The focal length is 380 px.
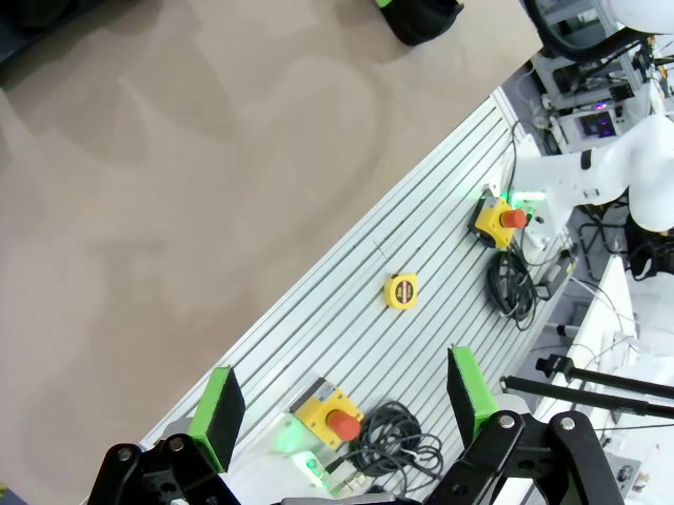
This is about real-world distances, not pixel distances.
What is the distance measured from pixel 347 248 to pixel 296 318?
0.14 m

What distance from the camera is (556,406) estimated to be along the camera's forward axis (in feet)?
2.46

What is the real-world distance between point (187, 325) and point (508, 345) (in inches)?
28.67

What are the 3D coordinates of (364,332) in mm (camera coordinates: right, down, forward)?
(44, 124, 629)

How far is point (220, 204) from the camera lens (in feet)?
1.22

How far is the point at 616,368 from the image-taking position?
953 mm

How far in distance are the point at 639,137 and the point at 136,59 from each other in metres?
0.79

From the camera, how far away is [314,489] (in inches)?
19.34

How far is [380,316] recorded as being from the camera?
2.114 feet

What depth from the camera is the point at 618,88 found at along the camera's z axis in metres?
1.80

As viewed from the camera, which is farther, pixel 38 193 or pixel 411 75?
pixel 411 75

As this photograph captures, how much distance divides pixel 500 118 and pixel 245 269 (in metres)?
0.71

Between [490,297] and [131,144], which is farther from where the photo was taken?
[490,297]

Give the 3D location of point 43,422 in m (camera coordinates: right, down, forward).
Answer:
(-0.297, 0.166, 0.277)

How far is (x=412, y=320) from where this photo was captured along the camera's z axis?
679 mm

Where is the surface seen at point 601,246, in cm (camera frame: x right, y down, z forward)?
(221.1, -9.8, 268.8)

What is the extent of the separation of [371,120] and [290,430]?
0.47m

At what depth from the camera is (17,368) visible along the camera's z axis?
0.876 ft

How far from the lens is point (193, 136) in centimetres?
35.6

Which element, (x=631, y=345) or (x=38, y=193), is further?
(x=631, y=345)

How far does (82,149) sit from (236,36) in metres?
0.21

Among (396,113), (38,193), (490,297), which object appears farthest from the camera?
(490,297)

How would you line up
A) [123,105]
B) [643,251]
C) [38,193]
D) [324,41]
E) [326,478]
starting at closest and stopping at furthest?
[38,193], [123,105], [324,41], [326,478], [643,251]
